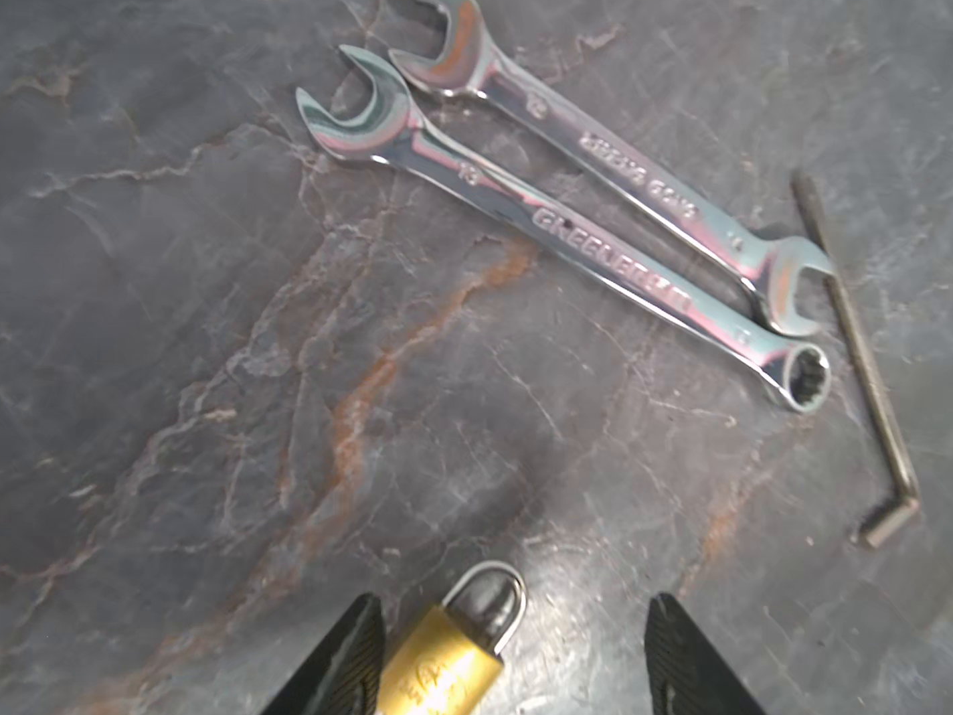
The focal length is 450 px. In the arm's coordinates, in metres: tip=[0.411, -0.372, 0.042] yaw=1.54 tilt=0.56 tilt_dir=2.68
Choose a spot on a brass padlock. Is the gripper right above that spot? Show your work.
Brass padlock: at (442, 681)
Going straight down, the gripper lands at: (481, 572)
Error right in the image: about -0.011 m
Error up in the image: about -0.018 m
Image right, in the arm's axes = (cos(yaw), sin(yaw)) = (cos(1.54), sin(1.54)) = (0.031, 1.000)
Image up, in the arm's axes = (-sin(yaw), cos(yaw)) = (-1.000, 0.031)
Move = error right * image right + error up * image up = -0.011 * (0.031, 1.000) + (-0.018) * (-1.000, 0.031) = (0.018, -0.012) m
Goal = tip + move = (0.411, -0.372) + (0.018, -0.012) = (0.429, -0.384) m
Distance to move = sqrt(0.018^2 + (-0.012)^2) = 0.022 m
Lined up (within 0.02 m)? 0.022 >= 0.02, so no
